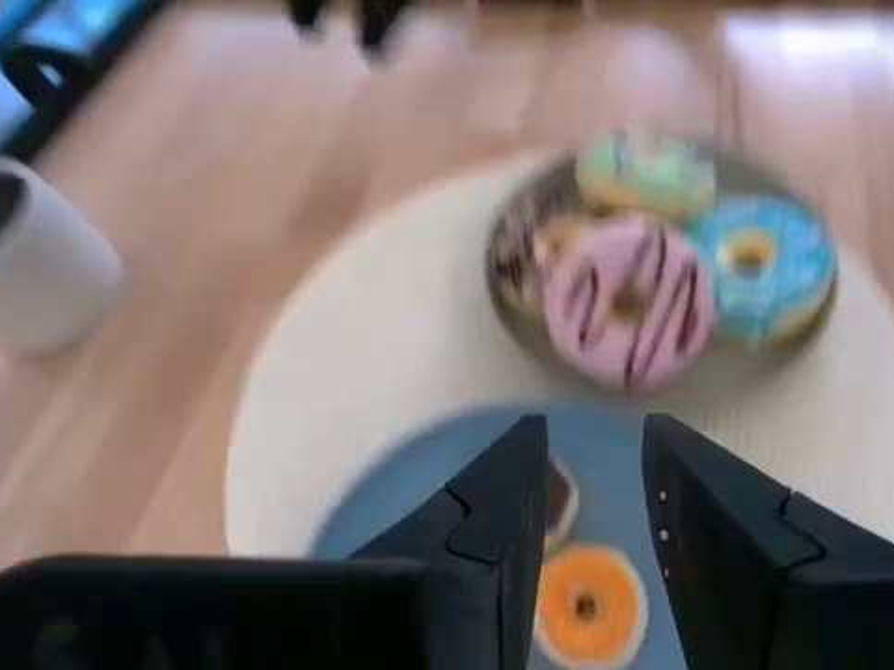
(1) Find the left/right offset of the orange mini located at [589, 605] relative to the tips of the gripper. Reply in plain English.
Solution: The left-right offset of the orange mini located at [589, 605] with respect to the end effector is 1.6 cm to the right.
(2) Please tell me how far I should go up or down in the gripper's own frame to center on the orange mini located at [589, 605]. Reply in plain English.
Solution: The up/down move of the end effector in its own frame that lines it up with the orange mini located at [589, 605] is 13.2 cm down.
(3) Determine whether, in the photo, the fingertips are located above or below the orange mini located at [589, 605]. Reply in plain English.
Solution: In the photo, the fingertips are above the orange mini located at [589, 605].
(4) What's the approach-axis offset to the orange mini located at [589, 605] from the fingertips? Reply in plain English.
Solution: Along the gripper's pointing direction, the orange mini located at [589, 605] lies ahead of the fingertips by 10.0 cm.
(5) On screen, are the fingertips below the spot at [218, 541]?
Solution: No.
